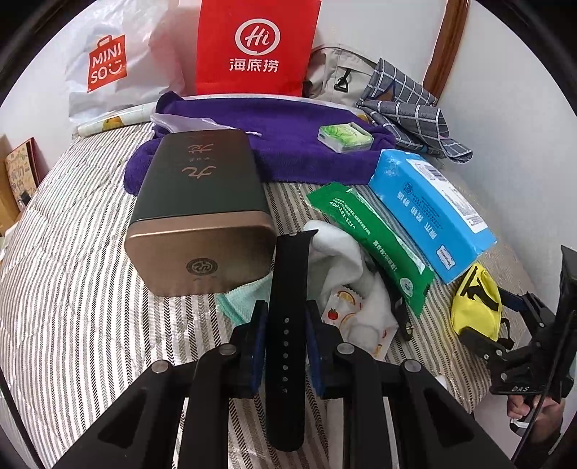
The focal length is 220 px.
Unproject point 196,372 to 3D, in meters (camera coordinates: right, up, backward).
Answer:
(-0.030, -0.042, -0.063)

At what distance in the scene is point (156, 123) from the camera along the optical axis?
20.6cm

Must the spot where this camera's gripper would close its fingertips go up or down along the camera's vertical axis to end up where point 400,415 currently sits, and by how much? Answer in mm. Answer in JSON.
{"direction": "down", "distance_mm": 21}

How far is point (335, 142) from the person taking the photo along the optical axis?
0.281 m

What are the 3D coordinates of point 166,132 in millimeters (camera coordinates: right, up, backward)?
(-137, 136, -203)

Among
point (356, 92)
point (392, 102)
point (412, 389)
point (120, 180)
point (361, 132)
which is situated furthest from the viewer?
point (356, 92)

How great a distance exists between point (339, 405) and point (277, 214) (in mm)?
163

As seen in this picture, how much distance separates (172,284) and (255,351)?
0.074 metres

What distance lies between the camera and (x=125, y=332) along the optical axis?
113 mm

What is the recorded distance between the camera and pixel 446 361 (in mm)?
137

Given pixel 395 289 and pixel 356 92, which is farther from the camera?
pixel 356 92

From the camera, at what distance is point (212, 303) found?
0.455 feet

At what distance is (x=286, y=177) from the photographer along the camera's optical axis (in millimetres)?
224

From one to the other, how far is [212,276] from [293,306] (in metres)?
0.050

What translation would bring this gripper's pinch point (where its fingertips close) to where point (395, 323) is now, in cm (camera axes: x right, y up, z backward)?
(8.2, -1.9, -1.3)

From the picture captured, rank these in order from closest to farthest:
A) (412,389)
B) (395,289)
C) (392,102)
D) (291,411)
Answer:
(412,389) < (291,411) < (395,289) < (392,102)

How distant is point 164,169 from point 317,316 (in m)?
0.125

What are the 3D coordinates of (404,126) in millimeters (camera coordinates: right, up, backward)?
(238, 246, -343)

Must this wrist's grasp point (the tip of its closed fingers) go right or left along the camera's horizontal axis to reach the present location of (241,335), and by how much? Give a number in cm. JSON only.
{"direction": "left", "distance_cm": 1.9}

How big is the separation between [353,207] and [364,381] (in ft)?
0.421

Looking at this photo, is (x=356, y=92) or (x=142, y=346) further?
(x=356, y=92)

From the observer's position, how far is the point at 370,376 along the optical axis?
6.3cm

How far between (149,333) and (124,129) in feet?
1.211

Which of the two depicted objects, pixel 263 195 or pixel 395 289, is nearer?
pixel 263 195

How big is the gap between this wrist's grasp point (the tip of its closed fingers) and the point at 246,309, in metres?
0.023

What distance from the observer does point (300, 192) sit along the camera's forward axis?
22.8cm

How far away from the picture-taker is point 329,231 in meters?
0.142
